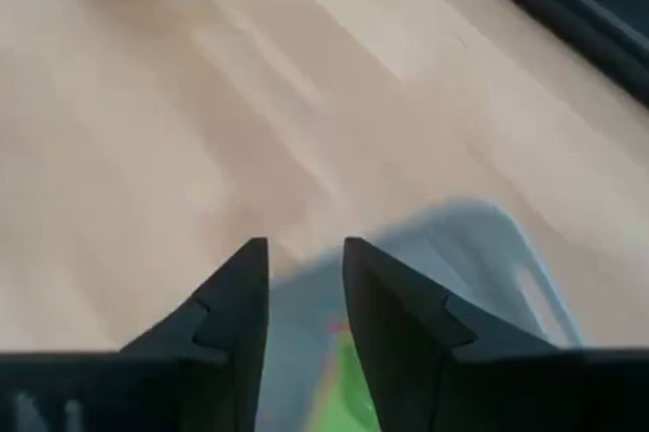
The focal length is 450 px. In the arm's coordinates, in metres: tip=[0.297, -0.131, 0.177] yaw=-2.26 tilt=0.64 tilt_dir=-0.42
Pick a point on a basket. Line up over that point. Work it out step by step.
Basket: at (479, 268)
Where the gripper would land: (349, 285)
Offset right in the image ≈ 0.081 m
Offset up in the image ≈ 0.010 m
Image right, in the arm's axes = (cos(yaw), sin(yaw)) = (cos(-2.26), sin(-2.26)) = (-0.636, -0.772)
Image up, in the arm's axes = (-sin(yaw), cos(yaw)) = (0.772, -0.636)
Move = offset right * image right + offset up * image up = 0.081 * (-0.636, -0.772) + 0.010 * (0.772, -0.636) = (-0.044, -0.069) m
Target = tip + move = (0.297, -0.131) + (-0.044, -0.069) = (0.253, -0.200) m
Length of the move = sqrt((-0.044)^2 + (-0.069)^2) = 0.082 m
Lined up before the move (within 0.02 m)? 0.082 >= 0.02, so no
